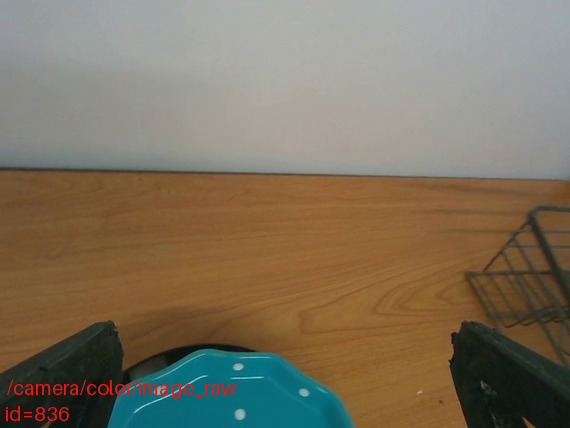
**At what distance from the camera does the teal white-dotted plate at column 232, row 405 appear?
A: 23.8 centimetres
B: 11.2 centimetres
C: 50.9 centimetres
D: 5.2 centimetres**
A

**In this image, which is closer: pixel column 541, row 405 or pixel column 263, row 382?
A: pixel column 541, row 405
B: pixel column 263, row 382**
A

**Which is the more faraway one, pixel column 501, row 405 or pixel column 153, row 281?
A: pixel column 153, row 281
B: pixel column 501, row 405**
A

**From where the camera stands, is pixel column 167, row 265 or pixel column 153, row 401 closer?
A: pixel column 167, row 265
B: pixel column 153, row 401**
B

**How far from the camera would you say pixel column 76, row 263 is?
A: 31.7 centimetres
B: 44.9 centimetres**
A

